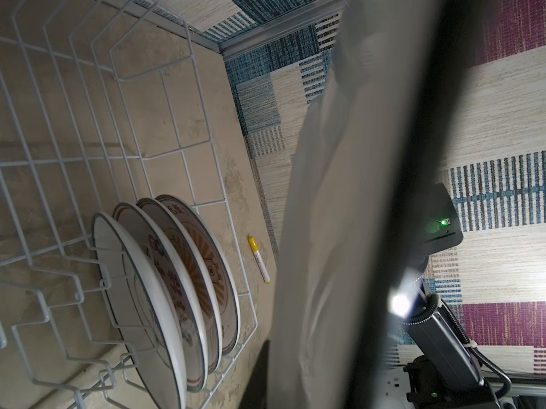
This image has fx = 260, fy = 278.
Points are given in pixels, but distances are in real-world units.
distance from point [408, 240] to point [317, 54] is roughly 0.705 m
Measured point to point, point [322, 32] and point [115, 64] are 0.472 m apart.
From the lens, point [475, 406] is about 0.344 m away.
Between point [181, 227] and point [322, 32], the one more in the foreground is point [181, 227].
For point [115, 64] versus point [317, 54], the deeper object is point [317, 54].
The range from the camera to point [518, 60] is 0.505 m.
Measured from the camera, point [408, 240] is 0.061 m away.
